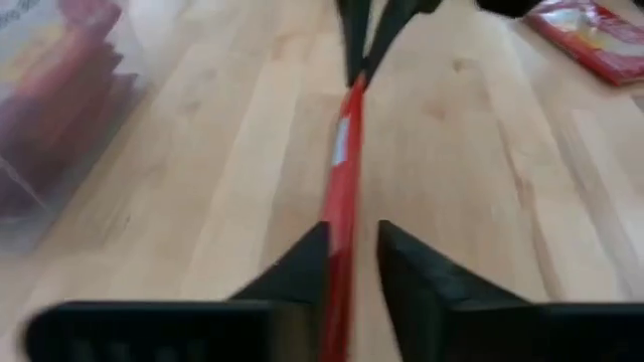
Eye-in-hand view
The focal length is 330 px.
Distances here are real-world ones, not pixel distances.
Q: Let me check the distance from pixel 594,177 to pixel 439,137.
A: 12.6 cm
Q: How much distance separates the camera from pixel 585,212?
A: 24.4 cm
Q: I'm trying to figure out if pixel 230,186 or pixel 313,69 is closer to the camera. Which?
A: Pixel 230,186
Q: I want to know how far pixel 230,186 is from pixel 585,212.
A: 27.3 cm
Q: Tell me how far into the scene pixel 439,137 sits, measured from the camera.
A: 29.2 cm
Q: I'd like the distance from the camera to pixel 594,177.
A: 26.3 cm
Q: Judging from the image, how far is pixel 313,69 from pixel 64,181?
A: 24.6 cm
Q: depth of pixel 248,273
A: 21.7 cm
